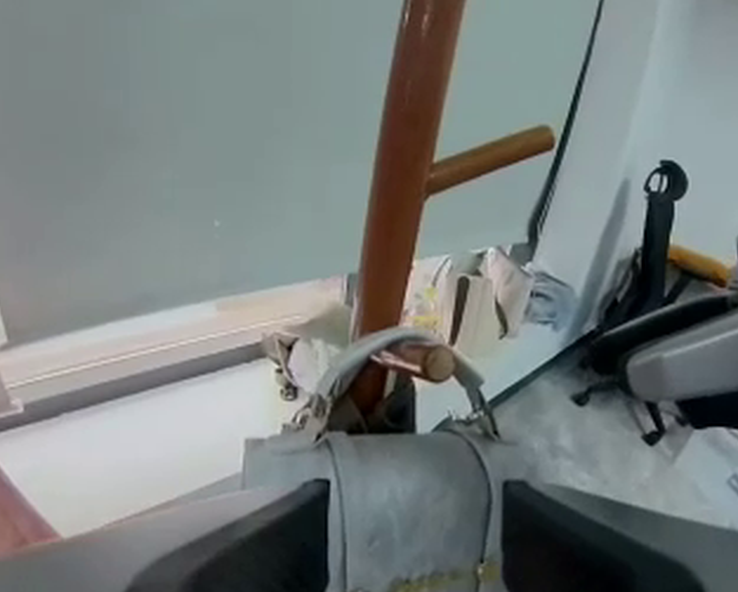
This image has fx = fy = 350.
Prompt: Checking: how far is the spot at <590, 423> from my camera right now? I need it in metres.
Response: Around 1.386 metres.

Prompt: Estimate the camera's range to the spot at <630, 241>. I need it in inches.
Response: Around 65.6 inches.

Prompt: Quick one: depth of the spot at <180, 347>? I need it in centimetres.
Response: Around 81.7 centimetres.

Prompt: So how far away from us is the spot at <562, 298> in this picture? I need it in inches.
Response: Around 54.6 inches.

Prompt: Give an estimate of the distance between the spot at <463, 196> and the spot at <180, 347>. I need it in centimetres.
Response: Around 89.9 centimetres.

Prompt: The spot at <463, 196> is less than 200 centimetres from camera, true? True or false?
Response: True.

